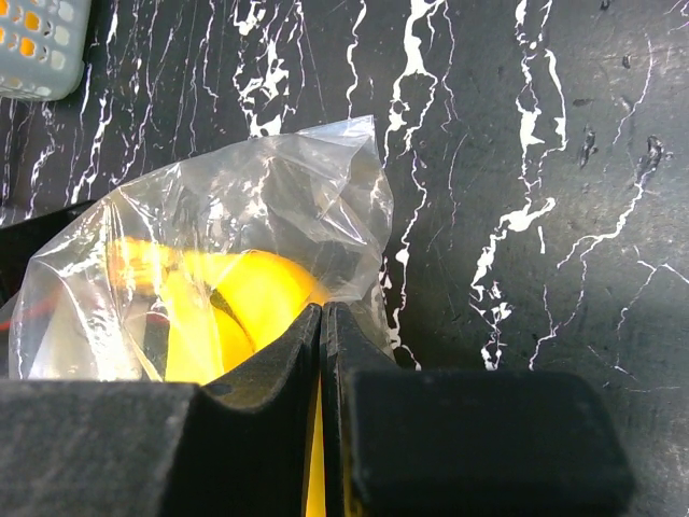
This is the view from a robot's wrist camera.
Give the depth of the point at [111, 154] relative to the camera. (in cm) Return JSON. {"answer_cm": 37.6}
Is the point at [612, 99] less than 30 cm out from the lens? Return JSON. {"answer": true}
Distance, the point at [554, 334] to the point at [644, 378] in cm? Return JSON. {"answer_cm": 3.2}
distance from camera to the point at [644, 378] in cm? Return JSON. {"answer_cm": 15.1}
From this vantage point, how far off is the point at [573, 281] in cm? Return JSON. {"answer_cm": 16.6}
